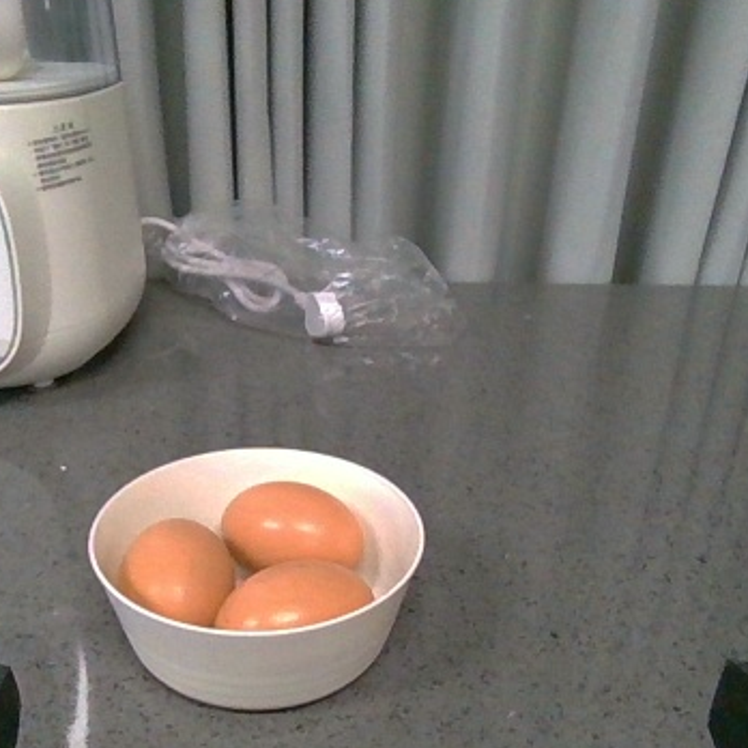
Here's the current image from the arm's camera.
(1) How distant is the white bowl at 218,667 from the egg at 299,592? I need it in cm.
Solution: About 3.6cm.
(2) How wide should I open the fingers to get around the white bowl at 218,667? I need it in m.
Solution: About 0.109m.
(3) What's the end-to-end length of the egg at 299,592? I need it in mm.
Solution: About 48mm.
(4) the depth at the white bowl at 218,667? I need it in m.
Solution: About 0.274m.
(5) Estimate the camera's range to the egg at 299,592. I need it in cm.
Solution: About 28.0cm.
